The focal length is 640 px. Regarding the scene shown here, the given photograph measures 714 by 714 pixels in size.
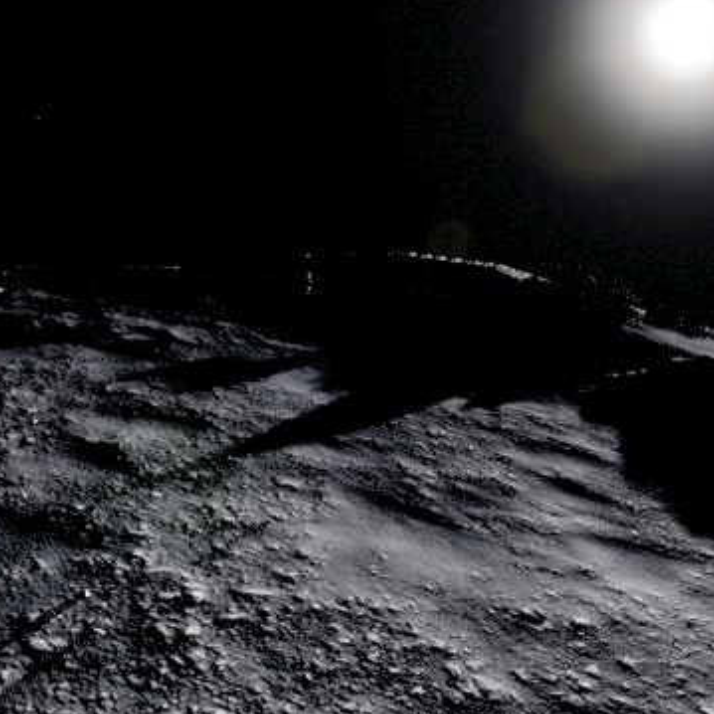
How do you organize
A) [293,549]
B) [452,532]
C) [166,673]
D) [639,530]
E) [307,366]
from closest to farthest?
[166,673] → [293,549] → [452,532] → [639,530] → [307,366]

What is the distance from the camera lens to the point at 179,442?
5.64 m

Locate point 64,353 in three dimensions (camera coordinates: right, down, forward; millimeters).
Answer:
(-3368, -69, 7595)

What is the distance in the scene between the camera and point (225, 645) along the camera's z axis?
3.12 m

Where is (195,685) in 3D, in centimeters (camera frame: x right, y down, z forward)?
(-66, 136, 286)

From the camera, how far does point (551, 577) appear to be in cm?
411

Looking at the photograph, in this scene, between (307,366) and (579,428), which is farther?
(307,366)

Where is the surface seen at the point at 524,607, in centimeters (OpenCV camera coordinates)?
(95, 140, 369)

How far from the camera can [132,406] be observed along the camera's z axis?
6.27m

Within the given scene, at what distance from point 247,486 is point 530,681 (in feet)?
8.53

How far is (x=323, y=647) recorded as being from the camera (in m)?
3.18

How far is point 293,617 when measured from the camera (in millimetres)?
3390

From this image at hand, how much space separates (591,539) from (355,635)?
7.84 ft

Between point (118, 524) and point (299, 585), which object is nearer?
point (299, 585)

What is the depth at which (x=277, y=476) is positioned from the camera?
5.28 metres

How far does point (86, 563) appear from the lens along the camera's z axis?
3.69m

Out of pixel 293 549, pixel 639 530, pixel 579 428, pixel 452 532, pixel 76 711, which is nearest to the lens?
pixel 76 711

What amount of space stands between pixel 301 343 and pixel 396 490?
17.0 feet

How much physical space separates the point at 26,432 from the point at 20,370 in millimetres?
1667

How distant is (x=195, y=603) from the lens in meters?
3.43

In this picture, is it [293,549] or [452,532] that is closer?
[293,549]

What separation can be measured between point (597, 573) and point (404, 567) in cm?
133

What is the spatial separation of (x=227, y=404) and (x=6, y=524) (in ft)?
9.51
